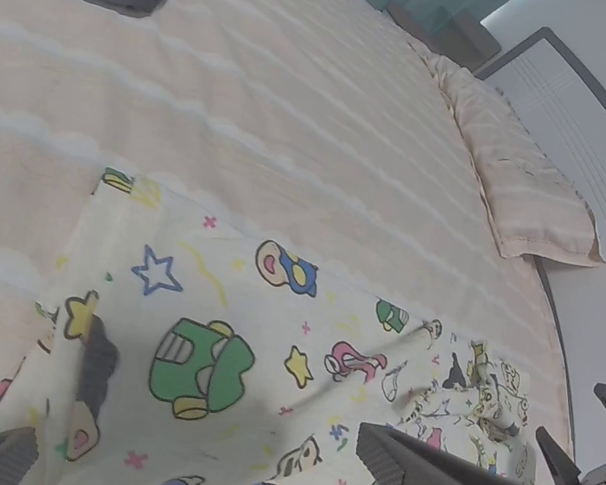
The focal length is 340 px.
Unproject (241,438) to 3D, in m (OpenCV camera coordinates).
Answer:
(-0.025, 0.092, 0.145)

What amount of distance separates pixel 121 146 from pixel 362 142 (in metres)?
0.289

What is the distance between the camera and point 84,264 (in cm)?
12.8

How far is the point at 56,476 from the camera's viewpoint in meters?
0.084

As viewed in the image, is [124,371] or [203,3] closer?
[124,371]

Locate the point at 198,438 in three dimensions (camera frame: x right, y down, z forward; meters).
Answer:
(-0.042, 0.087, 0.131)

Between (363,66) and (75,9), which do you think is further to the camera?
(363,66)

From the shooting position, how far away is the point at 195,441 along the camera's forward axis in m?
0.129

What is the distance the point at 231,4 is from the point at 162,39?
6.32 inches

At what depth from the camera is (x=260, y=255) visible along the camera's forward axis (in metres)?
0.189

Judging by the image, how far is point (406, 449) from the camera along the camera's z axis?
7.5 cm

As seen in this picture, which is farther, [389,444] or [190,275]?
[190,275]

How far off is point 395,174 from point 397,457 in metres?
0.384

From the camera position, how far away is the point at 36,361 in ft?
0.317

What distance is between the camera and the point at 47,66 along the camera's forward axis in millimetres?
159

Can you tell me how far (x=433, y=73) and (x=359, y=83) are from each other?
607 millimetres

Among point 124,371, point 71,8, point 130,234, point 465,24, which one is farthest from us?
point 465,24

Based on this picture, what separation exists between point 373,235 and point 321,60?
0.866 ft

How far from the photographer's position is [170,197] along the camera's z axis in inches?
6.71

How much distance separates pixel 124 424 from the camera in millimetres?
111

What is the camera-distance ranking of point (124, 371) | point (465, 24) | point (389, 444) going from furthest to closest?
point (465, 24)
point (124, 371)
point (389, 444)

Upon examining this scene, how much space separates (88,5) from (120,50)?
6.2cm

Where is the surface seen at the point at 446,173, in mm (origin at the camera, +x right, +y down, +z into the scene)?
(256, -120, 604)
